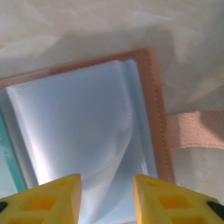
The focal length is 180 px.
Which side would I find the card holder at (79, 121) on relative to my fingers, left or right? left
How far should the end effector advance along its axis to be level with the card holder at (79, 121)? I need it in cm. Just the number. 1.9
